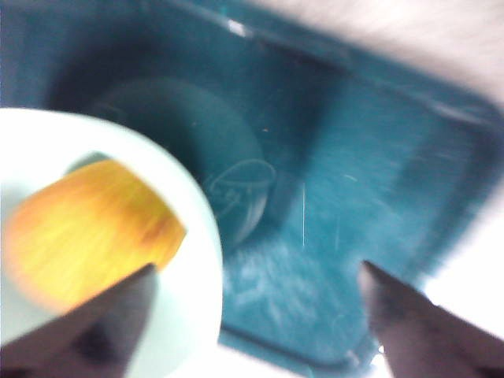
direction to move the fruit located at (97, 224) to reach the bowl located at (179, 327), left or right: right
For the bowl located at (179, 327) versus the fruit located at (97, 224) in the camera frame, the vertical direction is down.
